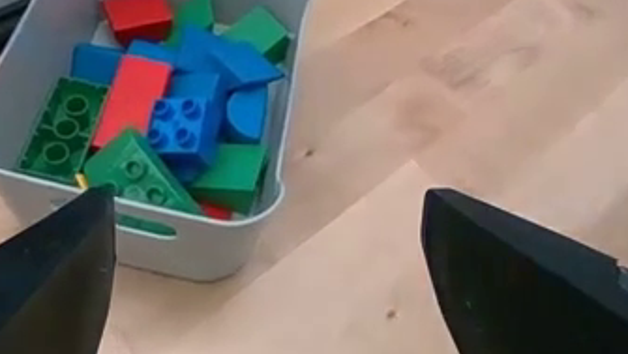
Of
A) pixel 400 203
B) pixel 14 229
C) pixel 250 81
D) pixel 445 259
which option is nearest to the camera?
pixel 445 259

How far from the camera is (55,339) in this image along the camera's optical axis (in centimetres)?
7.6

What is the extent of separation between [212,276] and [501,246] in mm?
233

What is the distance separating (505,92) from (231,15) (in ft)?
0.621

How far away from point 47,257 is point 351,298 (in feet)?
0.858

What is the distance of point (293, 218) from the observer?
34.3 centimetres

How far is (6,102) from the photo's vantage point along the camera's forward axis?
0.272 metres

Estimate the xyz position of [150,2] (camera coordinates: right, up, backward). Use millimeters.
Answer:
(-105, 112, -372)

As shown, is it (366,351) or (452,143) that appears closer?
(366,351)

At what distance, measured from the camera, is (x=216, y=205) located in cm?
32.3

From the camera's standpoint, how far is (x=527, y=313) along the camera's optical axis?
0.084m

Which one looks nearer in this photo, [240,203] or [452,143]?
[240,203]

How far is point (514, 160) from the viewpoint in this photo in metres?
0.397

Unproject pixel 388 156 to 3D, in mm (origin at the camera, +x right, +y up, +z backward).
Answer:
(43, 13, -379)

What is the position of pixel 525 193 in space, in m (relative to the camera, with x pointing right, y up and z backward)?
(0.123, -0.009, -0.386)

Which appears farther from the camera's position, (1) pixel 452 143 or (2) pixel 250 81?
(1) pixel 452 143

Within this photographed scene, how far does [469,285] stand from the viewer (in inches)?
3.82

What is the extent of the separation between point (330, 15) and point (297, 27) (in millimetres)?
74

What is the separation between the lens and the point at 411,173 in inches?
14.78

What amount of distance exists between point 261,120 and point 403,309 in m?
0.123

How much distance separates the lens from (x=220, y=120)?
0.331 metres

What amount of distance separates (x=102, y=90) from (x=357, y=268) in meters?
0.172

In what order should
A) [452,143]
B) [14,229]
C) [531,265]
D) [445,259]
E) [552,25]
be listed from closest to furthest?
[531,265] < [445,259] < [14,229] < [452,143] < [552,25]
